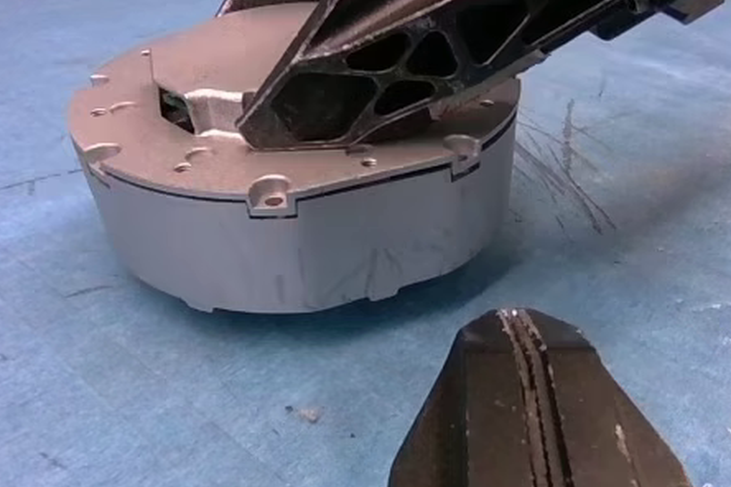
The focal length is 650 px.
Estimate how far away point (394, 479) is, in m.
0.066
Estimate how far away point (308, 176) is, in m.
0.109
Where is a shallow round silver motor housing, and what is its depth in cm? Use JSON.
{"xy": [223, 224], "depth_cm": 10.9}
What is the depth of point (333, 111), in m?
0.113
